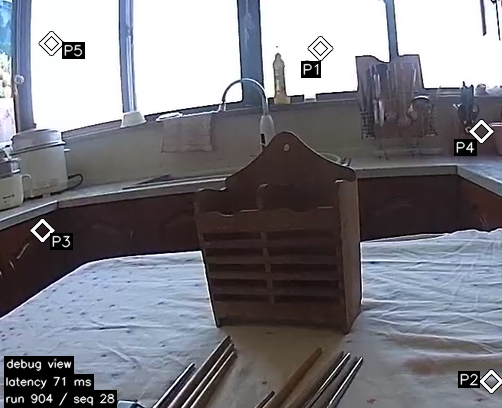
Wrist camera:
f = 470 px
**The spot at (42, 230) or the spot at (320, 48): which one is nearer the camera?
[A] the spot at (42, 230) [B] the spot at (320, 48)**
A

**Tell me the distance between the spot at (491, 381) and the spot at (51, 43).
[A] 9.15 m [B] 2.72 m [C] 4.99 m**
B

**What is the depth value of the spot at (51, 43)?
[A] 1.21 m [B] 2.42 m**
B

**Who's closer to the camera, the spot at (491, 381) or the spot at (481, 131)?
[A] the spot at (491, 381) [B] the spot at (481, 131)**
A

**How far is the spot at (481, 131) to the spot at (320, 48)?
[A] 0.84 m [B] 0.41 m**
A

